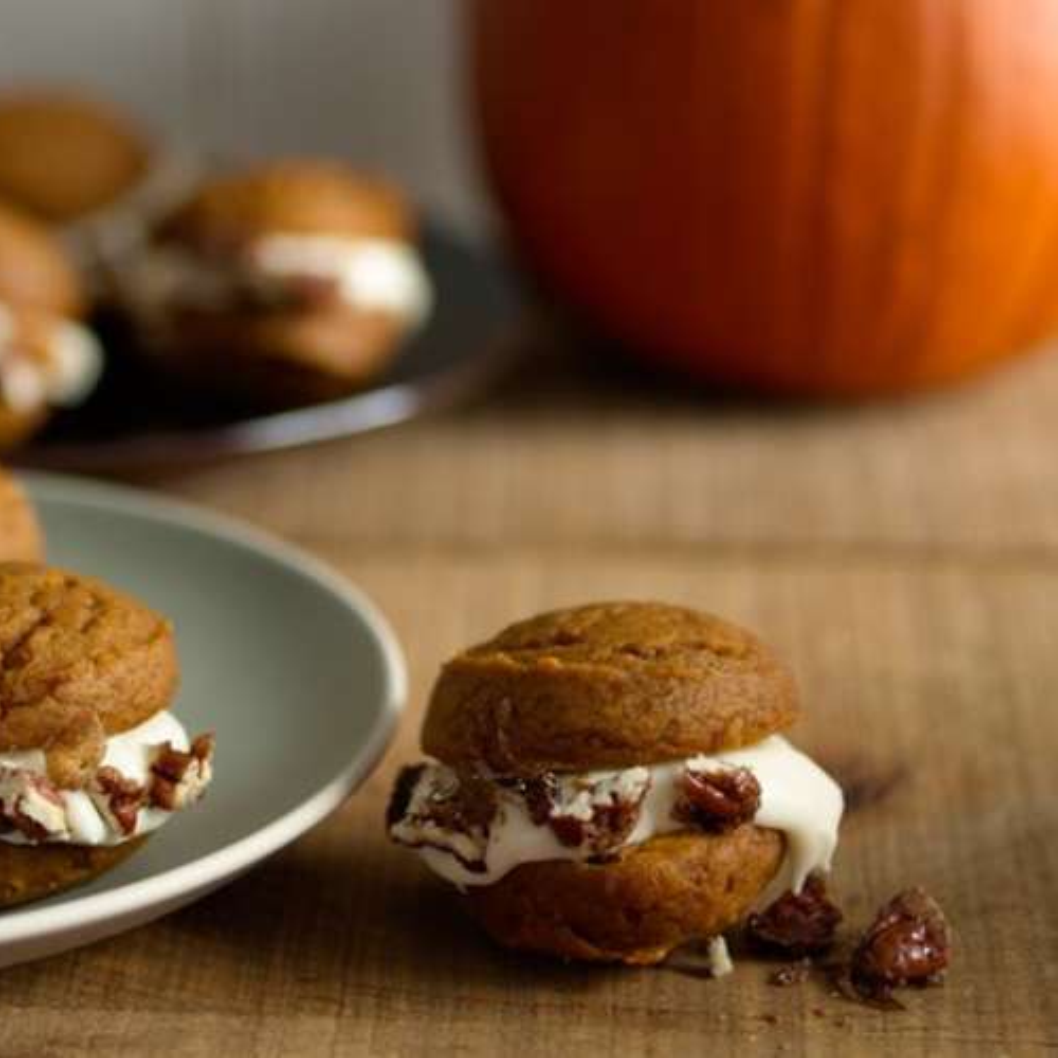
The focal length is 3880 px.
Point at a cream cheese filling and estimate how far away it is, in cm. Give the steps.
Pixel: (527, 841)
Edge pixels: (396, 836), (841, 798)
Apparent span = √((841 - 396)² + (836 - 798)²) = 447 px
Physical span ≈ 6.3 cm
Distance = focal length · physical span / apparent span = 3880 · 6.3 / 447 = 54.7 cm
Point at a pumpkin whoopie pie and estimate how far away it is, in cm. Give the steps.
Pixel: (616, 781)
Edge pixels: (400, 777), (841, 794)
Apparent span = √((841 - 400)² + (794 - 777)²) = 441 px
Physical span ≈ 6.2 cm
Distance = focal length · physical span / apparent span = 3880 · 6.2 / 441 = 54.5 cm
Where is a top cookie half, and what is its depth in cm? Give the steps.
Pixel: (606, 692)
Edge pixels: (428, 714), (792, 676)
Apparent span = √((792 - 428)² + (714 - 676)²) = 366 px
Physical span ≈ 5.1 cm
Distance = focal length · physical span / apparent span = 3880 · 5.1 / 366 = 54.1 cm
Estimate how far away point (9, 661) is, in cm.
54.5
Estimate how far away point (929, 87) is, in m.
0.754
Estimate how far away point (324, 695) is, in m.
0.619
